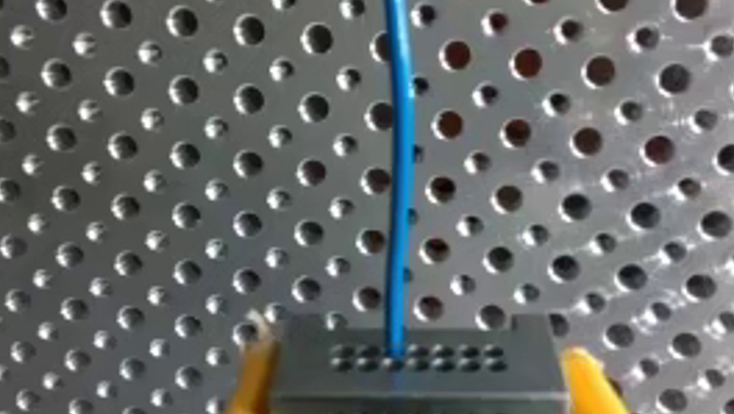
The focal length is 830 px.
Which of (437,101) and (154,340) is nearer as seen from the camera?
(437,101)

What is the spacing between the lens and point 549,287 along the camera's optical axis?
0.256 meters

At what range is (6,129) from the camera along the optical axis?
277 mm

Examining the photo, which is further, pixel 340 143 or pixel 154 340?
pixel 154 340

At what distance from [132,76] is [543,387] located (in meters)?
0.187

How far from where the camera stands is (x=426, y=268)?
0.859 feet

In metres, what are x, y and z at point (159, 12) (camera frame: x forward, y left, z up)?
(0.251, 0.060, 0.056)

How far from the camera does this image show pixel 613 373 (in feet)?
0.861

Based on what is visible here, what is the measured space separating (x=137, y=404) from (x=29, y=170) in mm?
89

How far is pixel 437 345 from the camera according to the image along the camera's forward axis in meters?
0.122

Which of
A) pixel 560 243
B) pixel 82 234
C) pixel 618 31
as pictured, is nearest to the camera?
pixel 618 31

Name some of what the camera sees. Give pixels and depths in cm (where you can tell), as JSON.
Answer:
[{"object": "grey connector", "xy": [418, 382], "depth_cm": 11.4}, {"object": "blue cable", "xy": [398, 118]}]

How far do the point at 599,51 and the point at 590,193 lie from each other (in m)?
0.041

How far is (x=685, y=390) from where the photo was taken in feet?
0.851

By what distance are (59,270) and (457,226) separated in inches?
5.32

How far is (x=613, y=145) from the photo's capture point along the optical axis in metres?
0.239

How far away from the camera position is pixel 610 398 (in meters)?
0.118

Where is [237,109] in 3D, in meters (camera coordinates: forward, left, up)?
(0.257, 0.039, 0.029)
